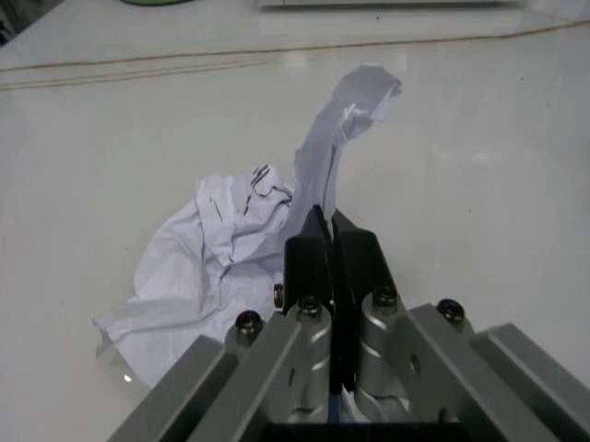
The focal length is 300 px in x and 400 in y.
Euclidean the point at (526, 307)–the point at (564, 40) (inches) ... 9.8
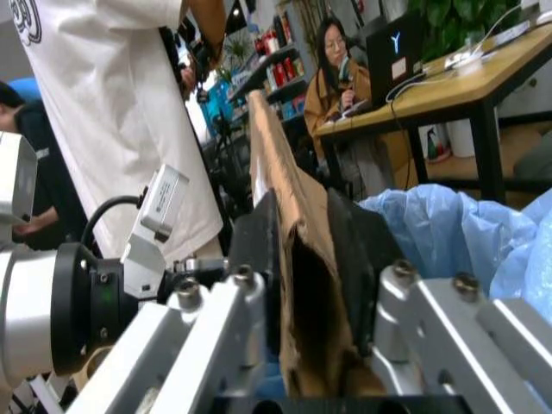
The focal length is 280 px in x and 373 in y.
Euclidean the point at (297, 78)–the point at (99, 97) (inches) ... 78.0
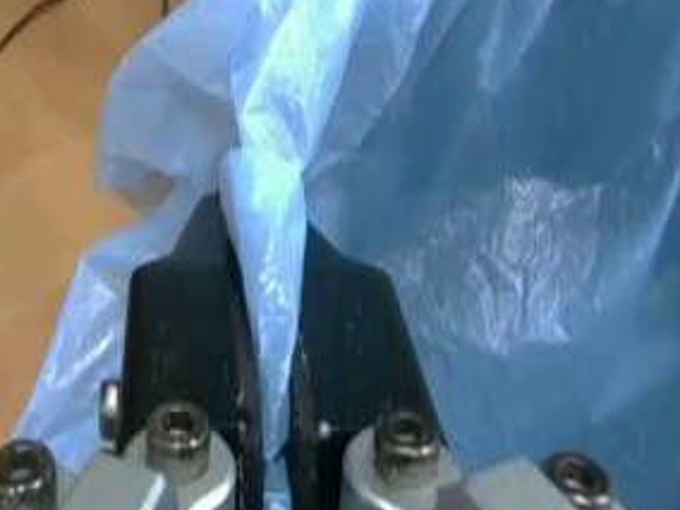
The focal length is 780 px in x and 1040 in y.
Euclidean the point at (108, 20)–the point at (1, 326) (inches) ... 16.8
